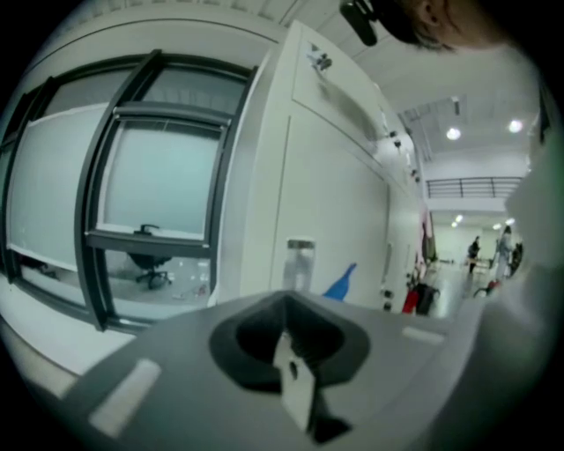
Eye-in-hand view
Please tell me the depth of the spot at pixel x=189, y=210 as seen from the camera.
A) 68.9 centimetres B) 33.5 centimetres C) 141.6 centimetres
A

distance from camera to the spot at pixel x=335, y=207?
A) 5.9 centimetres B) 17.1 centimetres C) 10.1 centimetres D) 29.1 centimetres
B

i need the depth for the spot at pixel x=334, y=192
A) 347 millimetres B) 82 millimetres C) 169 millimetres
C

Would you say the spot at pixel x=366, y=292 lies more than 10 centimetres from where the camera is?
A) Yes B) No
A

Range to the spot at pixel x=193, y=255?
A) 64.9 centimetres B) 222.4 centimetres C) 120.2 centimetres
A

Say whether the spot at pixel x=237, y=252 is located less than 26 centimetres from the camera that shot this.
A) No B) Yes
B

